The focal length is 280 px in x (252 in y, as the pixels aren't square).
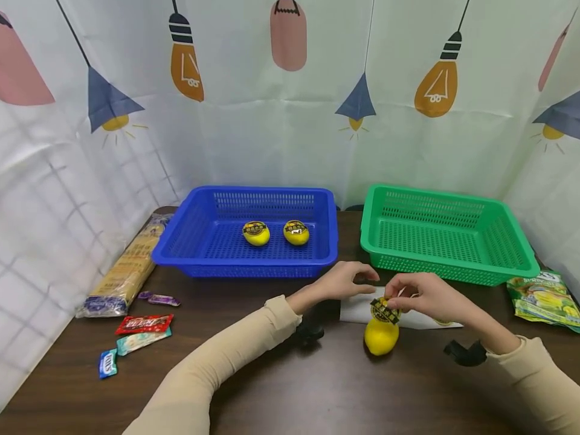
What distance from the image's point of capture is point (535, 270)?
18.82 inches

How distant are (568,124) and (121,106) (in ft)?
3.30

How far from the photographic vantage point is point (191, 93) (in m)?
0.65

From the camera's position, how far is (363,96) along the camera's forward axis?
582 millimetres

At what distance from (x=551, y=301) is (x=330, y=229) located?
473 millimetres

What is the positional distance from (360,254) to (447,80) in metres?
0.47

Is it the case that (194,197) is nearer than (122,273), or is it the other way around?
(122,273)

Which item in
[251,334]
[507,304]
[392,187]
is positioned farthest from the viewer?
[392,187]

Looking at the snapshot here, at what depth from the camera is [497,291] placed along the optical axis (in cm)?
57.9

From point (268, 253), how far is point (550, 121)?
0.78 meters

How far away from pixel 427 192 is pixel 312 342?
1.613 ft

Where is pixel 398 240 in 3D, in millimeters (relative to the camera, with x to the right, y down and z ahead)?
(279, 67, 691)

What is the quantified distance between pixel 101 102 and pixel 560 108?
3.299ft

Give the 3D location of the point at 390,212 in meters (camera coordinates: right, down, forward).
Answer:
(0.282, -0.015, 0.760)

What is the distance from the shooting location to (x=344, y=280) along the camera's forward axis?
487 mm

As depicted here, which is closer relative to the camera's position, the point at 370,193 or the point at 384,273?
the point at 384,273

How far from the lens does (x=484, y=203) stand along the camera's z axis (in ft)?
2.11

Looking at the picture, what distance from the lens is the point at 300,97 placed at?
64.1cm

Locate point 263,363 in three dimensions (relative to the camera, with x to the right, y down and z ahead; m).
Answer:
(-0.045, 0.287, 0.506)

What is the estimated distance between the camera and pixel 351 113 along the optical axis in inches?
24.46

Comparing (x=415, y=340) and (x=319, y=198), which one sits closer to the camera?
(x=415, y=340)

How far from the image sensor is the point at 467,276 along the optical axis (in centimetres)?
54.3

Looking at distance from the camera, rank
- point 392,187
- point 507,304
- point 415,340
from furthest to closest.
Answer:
point 392,187 > point 507,304 > point 415,340
